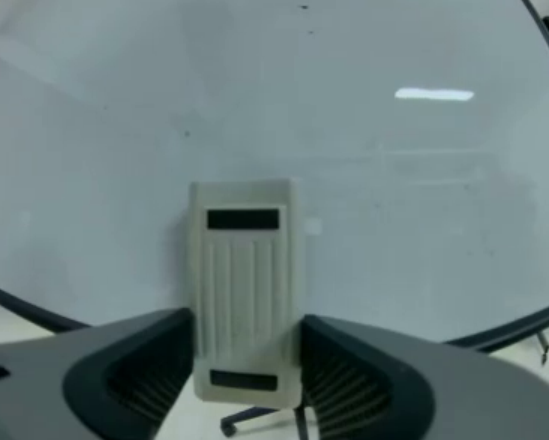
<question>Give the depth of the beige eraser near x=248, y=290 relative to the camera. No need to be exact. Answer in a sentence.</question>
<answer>From the viewpoint of this photo, the beige eraser near x=248, y=290 is 9 cm away.</answer>
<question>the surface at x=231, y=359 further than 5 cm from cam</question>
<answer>Yes.</answer>
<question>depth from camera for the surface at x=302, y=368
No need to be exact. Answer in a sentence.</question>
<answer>Looking through the camera, the surface at x=302, y=368 is about 10 cm away.</answer>
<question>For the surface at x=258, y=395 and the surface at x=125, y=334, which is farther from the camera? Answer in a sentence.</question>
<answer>Of the surface at x=258, y=395 and the surface at x=125, y=334, the one with the larger depth is the surface at x=258, y=395.</answer>
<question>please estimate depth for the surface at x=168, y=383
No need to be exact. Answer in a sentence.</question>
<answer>Seen from the camera, the surface at x=168, y=383 lies at a depth of 8 cm.</answer>
